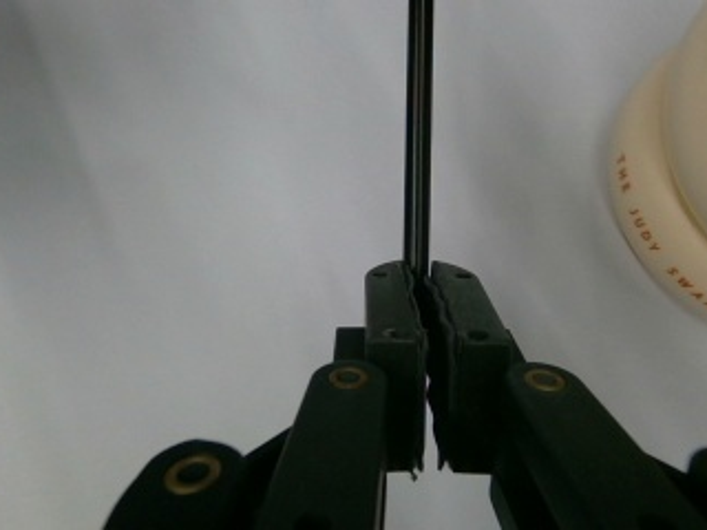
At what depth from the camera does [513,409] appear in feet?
0.22

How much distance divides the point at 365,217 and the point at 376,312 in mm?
88

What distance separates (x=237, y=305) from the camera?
0.546 ft

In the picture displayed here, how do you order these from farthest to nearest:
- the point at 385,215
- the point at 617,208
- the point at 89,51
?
the point at 89,51
the point at 385,215
the point at 617,208

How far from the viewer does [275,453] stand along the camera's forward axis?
0.07m

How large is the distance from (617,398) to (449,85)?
12.2 cm

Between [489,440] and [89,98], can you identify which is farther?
[89,98]

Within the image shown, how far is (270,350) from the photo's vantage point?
0.16 meters

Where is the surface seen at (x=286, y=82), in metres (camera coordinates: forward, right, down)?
(0.182, -0.025, -0.069)

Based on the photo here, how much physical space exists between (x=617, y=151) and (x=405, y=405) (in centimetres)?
11.7

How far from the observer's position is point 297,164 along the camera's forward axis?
0.574 ft

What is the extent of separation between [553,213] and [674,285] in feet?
0.14

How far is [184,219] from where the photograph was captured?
17.4 cm

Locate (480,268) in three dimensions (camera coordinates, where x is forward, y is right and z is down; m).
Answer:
(0.162, 0.043, 0.001)

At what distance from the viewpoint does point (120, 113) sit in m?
0.18

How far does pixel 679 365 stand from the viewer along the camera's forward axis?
0.492ft

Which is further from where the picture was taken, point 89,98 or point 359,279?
point 89,98

